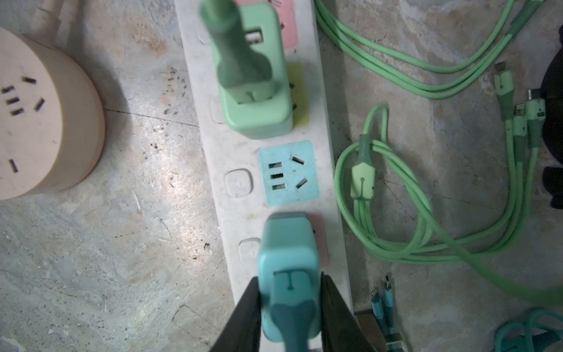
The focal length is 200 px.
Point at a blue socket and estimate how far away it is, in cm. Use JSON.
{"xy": [288, 172], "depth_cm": 12.1}
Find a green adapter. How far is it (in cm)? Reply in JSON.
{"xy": [259, 100], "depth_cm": 6.8}
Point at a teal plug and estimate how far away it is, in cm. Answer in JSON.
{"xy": [289, 255], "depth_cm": 7.9}
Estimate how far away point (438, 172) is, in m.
0.152
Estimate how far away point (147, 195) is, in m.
0.153
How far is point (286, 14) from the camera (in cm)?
11.1
